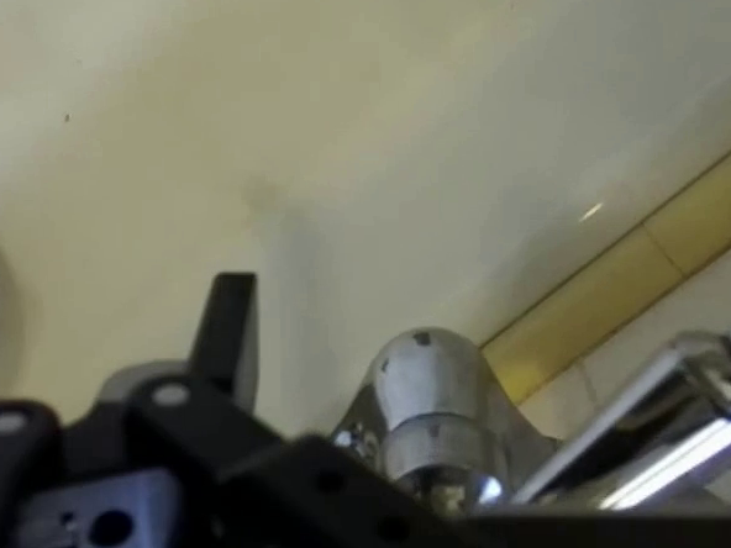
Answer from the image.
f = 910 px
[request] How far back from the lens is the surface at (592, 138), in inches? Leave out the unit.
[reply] 18.6
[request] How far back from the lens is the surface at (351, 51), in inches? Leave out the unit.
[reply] 18.9
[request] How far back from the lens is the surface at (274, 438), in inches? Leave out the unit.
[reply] 4.1
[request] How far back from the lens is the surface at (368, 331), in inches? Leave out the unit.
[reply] 17.5
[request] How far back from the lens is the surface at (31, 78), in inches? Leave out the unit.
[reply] 19.3
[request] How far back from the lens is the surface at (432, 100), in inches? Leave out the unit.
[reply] 19.2
